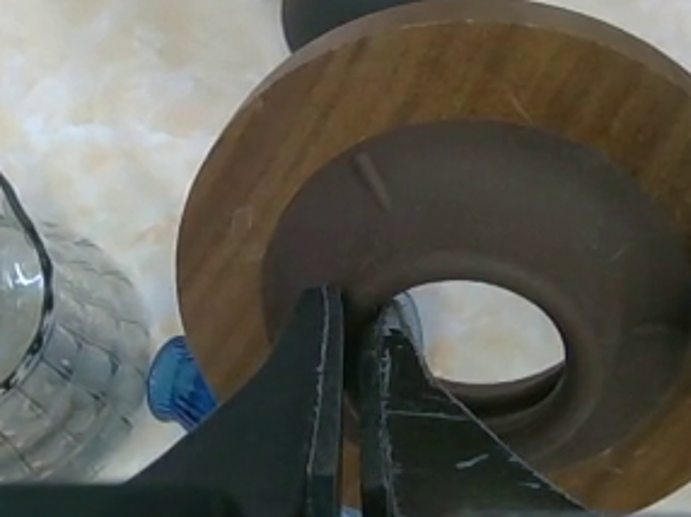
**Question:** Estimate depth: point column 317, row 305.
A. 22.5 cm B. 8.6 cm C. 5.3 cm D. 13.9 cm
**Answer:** D.

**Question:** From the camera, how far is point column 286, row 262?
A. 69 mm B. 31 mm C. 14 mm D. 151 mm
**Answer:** D.

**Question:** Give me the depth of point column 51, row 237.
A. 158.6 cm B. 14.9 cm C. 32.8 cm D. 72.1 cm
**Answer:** C.

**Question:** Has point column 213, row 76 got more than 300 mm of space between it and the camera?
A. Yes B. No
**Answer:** A.

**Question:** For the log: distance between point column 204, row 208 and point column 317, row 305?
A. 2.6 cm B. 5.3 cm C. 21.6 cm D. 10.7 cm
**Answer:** A.

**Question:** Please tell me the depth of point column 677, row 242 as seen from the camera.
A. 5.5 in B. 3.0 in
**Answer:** A.

